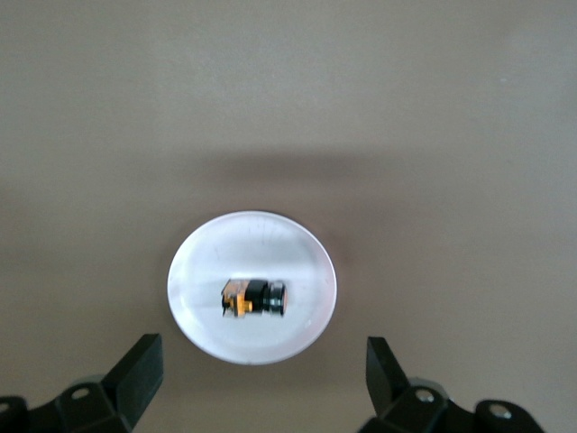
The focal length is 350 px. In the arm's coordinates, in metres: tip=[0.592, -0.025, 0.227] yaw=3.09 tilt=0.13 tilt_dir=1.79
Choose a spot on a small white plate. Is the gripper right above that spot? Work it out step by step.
Small white plate: pixel (251, 244)
Where the gripper would land: (271, 224)
Gap right in the image ≈ -0.022 m
Gap up in the image ≈ -0.022 m
Image right, in the arm's axes = (cos(yaw), sin(yaw)) = (cos(3.09), sin(3.09)) = (-0.999, 0.052)
Image up, in the arm's axes = (-sin(yaw), cos(yaw)) = (-0.052, -0.999)
Move = gap right · image right + gap up · image up = -0.022 · (-0.999, 0.052) + (-0.022) · (-0.052, -0.999) = (0.023, 0.021) m
Target = tip + move = (0.592, -0.025) + (0.023, 0.021) = (0.615, -0.004) m
Length of the move = √(0.023² + 0.021²) = 0.031 m
Lined up (within 0.02 m)? 0.031 ≥ 0.02, so no
